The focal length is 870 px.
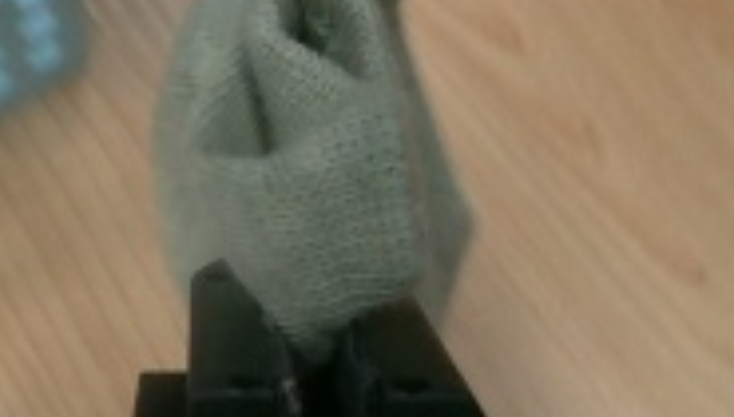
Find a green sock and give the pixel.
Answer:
(311, 148)

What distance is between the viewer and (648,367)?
252mm

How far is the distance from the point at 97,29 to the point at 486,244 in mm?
125

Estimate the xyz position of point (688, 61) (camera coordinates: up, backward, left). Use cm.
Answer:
(4.3, -28.6, -9.4)

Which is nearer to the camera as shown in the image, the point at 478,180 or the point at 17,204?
the point at 17,204

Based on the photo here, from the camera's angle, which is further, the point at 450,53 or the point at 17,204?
the point at 450,53

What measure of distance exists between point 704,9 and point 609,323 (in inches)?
4.20

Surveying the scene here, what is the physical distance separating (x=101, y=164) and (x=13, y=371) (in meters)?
0.061

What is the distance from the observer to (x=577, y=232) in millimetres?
259

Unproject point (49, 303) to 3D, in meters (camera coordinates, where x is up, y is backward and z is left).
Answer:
(-0.024, -0.214, 0.083)

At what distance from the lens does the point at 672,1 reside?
292 mm

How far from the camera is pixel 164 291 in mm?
223

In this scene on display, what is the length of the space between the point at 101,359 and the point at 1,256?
0.125 ft

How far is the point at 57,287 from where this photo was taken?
0.216 meters

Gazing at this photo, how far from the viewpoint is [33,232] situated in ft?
0.718

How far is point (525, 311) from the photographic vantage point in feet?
0.812

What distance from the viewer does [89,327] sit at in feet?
0.706

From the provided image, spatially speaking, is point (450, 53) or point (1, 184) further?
point (450, 53)
